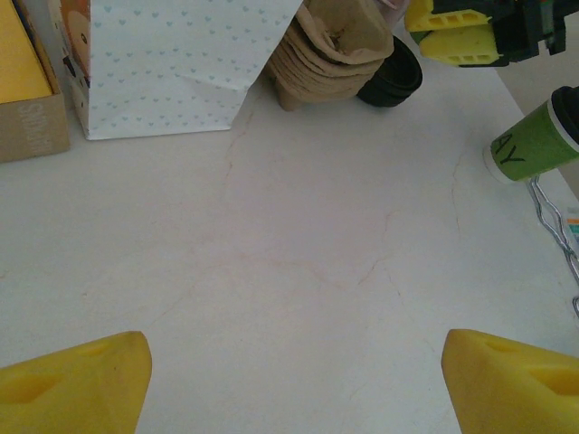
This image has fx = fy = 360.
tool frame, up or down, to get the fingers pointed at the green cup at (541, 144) down
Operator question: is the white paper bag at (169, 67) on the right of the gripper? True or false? false
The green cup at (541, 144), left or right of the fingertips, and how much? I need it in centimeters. 28.9 cm right
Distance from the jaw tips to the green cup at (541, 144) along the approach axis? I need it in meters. 0.339 m
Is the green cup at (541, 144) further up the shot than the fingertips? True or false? true
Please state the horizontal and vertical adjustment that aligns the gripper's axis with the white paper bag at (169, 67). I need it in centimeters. 7.8 cm left / 6.0 cm up
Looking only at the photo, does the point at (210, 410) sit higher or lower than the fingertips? lower
